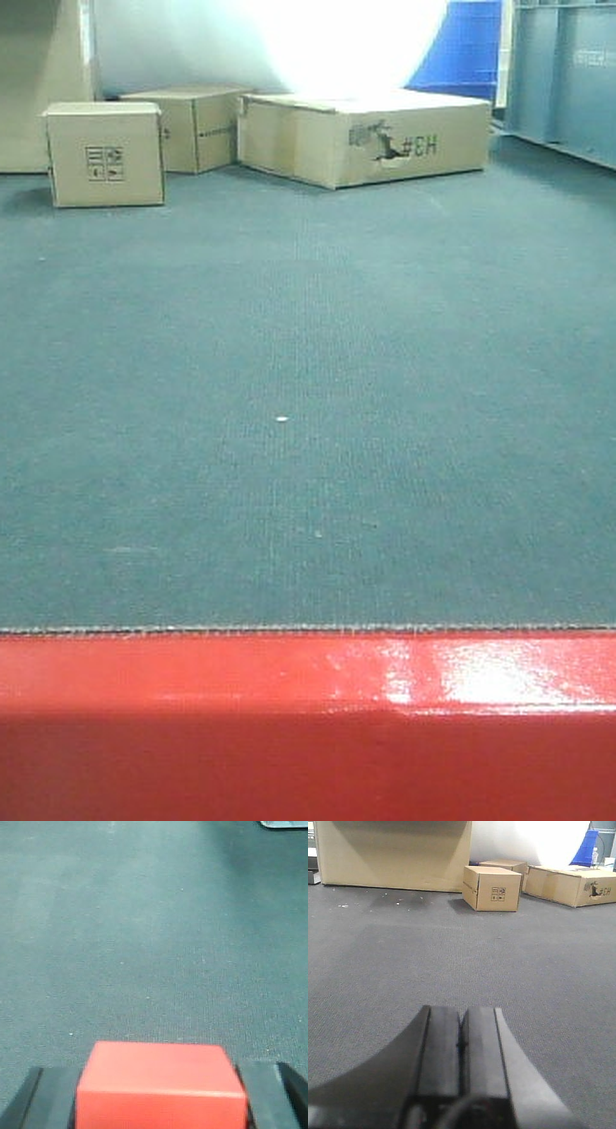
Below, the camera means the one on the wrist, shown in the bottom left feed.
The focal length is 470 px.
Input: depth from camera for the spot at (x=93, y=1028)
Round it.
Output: About 44 cm
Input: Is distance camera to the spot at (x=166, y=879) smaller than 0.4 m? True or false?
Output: False
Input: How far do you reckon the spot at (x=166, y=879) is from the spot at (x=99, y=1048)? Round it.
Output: About 57 cm
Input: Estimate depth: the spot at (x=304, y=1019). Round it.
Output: About 45 cm
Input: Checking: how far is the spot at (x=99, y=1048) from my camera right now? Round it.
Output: About 11 cm
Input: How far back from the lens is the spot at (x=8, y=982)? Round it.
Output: About 49 cm
